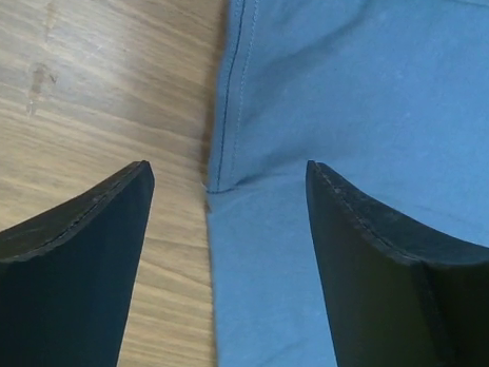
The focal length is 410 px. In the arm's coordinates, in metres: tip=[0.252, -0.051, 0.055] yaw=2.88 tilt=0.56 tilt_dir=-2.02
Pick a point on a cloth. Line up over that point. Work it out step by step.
Cloth: at (373, 63)
Spot straight below the gripper: (221, 128)
Offset right in the image ≈ 0.069 m
Offset up in the image ≈ 0.029 m
Image right, in the arm's axes = (cos(yaw), sin(yaw)) = (cos(2.88), sin(2.88)) = (-0.966, 0.259)
Image up, in the arm's axes = (-sin(yaw), cos(yaw)) = (-0.259, -0.966)
Move = offset right × image right + offset up × image up = 0.069 × (-0.966, 0.259) + 0.029 × (-0.259, -0.966) = (-0.074, -0.010) m
Goal = tip + move = (0.252, -0.051) + (-0.074, -0.010) = (0.178, -0.061) m
Length of the move = √((-0.074)² + (-0.010)²) = 0.075 m
Lined up to begin with (within 0.02 m)? 0.075 ≥ 0.02, so no
